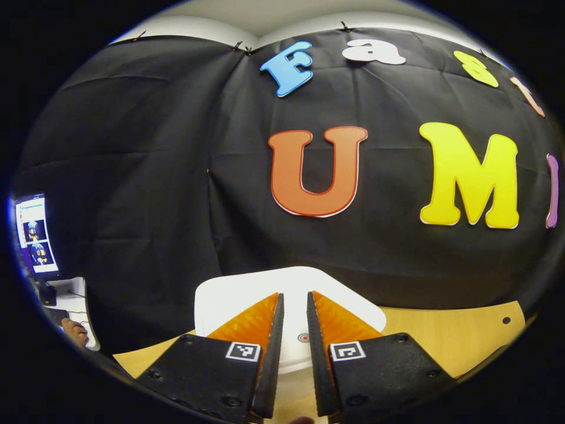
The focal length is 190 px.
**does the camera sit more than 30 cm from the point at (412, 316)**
Yep.

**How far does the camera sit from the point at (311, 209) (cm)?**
About 51.7 cm.

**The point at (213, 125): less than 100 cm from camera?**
Yep.

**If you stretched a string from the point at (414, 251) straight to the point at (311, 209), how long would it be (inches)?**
About 12.2 in.

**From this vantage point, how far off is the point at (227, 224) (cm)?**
About 68.4 cm.

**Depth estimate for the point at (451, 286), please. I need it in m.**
About 0.327 m.

